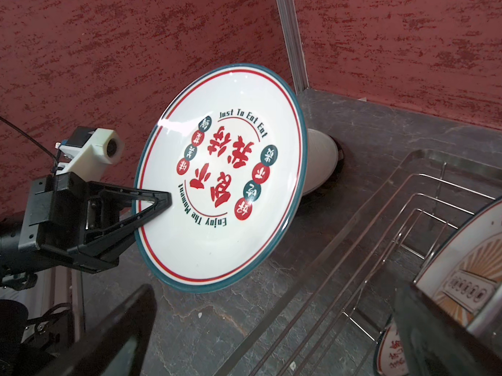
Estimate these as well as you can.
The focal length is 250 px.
remaining gripper advance to the large off-white plate at column 226, row 147 (centimetres) = 16.2
the large off-white plate at column 226, row 147 lateral offset relative to the gripper (centimetres; use signs: + is right) = -4.2
